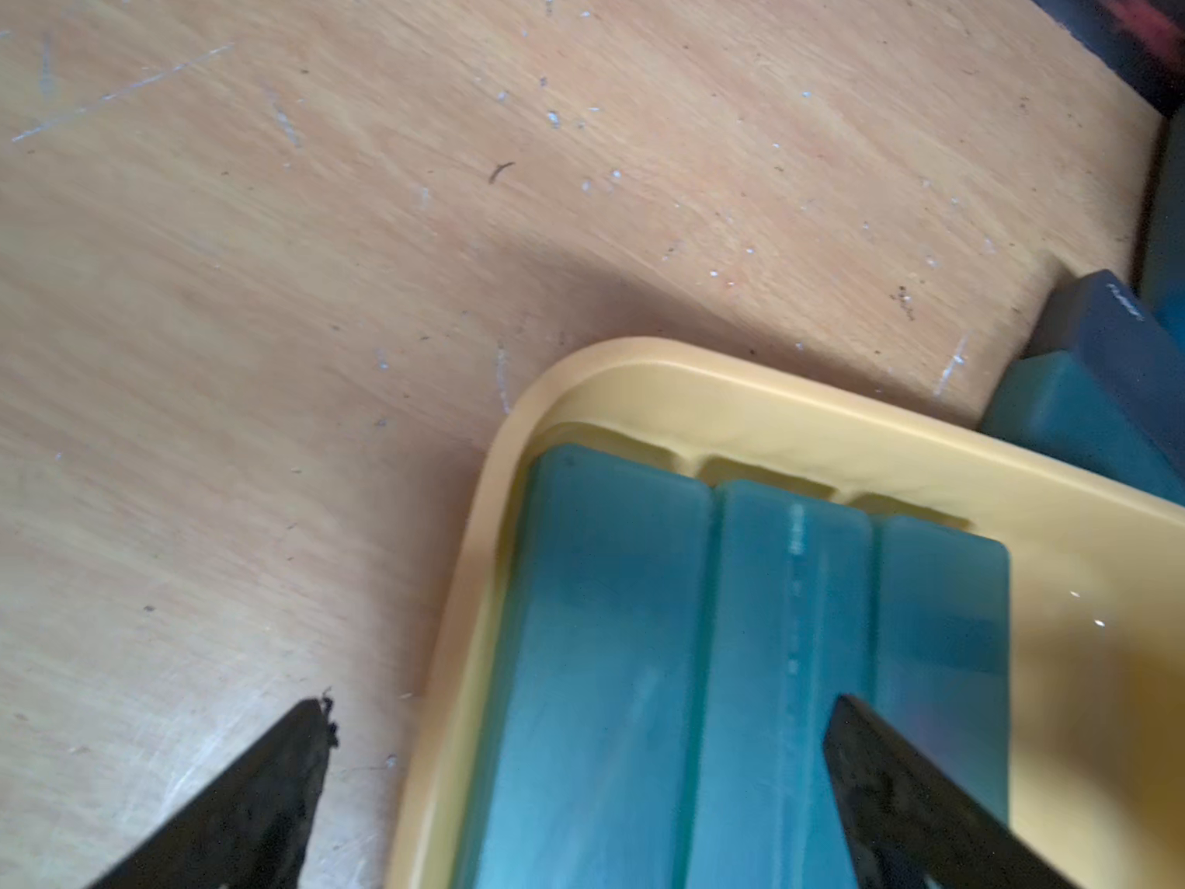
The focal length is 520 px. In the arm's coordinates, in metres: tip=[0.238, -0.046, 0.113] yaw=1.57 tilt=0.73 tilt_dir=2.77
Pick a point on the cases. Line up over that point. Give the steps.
Cases: at (614, 603)
Where the gripper would land: (493, 651)
Offset right in the image ≈ 0.037 m
Offset up in the image ≈ 0.013 m
Image right, in the arm's axes = (cos(yaw), sin(yaw)) = (cos(1.57), sin(1.57)) = (0.001, 1.000)
Image up, in the arm's axes = (-sin(yaw), cos(yaw)) = (-1.000, 0.001)
Move = offset right × image right + offset up × image up = 0.037 × (0.001, 1.000) + 0.013 × (-1.000, 0.001) = (-0.013, 0.037) m
Target = tip + move = (0.238, -0.046) + (-0.013, 0.037) = (0.225, -0.009) m
Distance to move = √((-0.013)² + 0.037²) = 0.039 m
Lined up before moving (within 0.02 m)? 0.039 ≥ 0.02, so no
